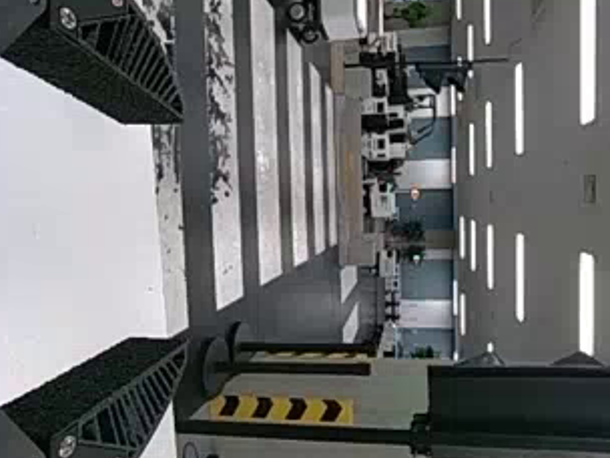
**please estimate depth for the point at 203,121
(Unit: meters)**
2.45 m.

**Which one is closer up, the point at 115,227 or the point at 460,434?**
The point at 115,227.

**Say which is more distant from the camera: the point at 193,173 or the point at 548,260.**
The point at 548,260.

